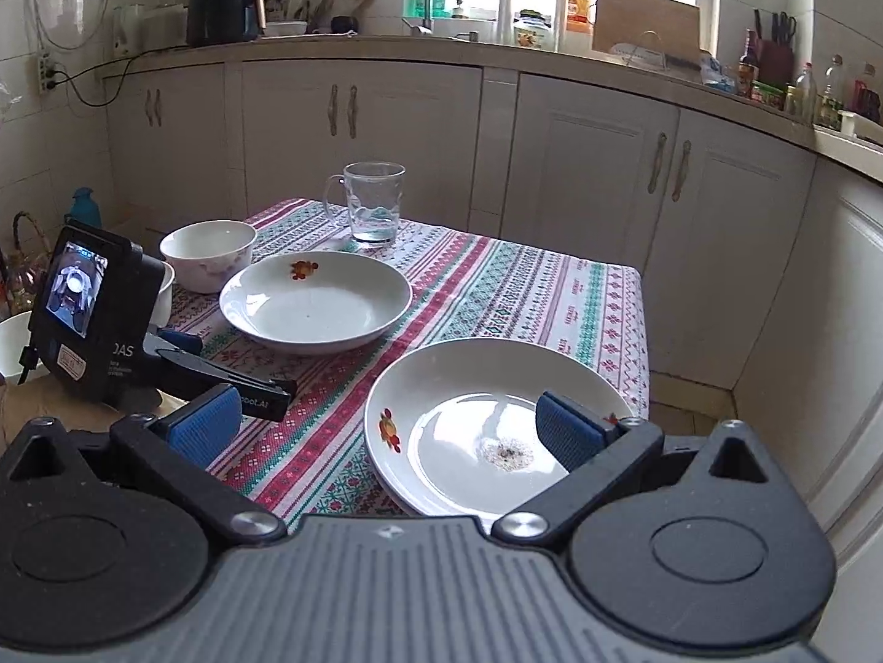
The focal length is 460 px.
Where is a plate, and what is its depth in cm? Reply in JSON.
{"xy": [301, 303], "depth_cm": 47.0}
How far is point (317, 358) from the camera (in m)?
0.396
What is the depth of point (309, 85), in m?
1.189
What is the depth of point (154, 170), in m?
1.623
